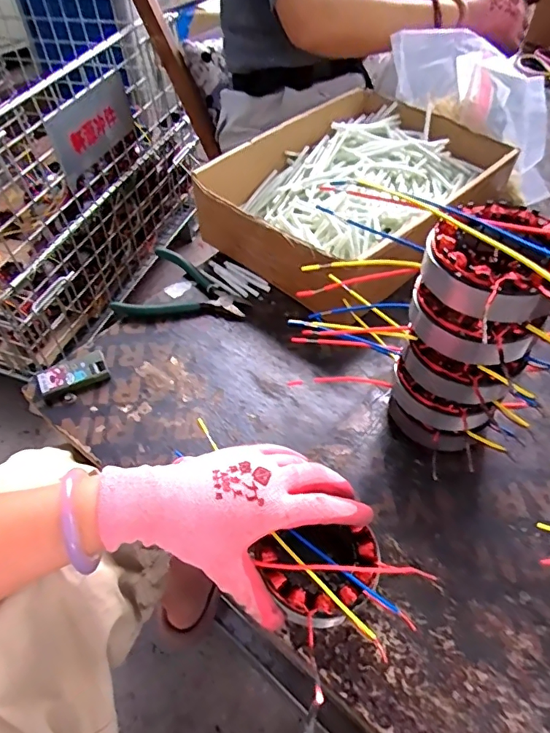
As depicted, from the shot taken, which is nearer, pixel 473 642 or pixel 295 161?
pixel 473 642

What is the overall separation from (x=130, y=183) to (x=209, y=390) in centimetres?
85.8

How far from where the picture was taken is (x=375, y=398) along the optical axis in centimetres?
47.0

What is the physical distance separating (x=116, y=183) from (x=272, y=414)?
2.817 ft

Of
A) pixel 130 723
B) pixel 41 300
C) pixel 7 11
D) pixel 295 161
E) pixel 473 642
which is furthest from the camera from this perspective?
pixel 7 11

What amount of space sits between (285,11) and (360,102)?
0.21 metres

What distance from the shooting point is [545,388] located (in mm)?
483

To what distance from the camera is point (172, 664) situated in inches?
31.72

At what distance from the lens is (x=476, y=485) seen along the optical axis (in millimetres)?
416

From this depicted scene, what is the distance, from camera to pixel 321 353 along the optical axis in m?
0.51

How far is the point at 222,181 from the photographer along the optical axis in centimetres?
58.8

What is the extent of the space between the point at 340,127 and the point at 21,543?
601 mm

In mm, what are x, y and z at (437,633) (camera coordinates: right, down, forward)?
(113, 189, 343)

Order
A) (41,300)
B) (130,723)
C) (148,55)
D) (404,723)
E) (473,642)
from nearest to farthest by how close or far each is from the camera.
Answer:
1. (404,723)
2. (473,642)
3. (130,723)
4. (41,300)
5. (148,55)

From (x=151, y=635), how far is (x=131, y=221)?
91.2 centimetres

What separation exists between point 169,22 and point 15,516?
112.6cm

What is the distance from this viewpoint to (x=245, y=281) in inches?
22.63

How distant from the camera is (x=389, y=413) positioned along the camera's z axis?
458mm

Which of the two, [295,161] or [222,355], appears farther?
[295,161]

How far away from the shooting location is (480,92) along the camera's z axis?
638 mm

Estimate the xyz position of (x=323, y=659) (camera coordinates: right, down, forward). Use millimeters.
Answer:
(33, 203, 332)

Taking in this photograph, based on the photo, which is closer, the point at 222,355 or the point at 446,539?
the point at 446,539

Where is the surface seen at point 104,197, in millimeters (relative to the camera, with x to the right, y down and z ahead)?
(-377, -370, 1072)
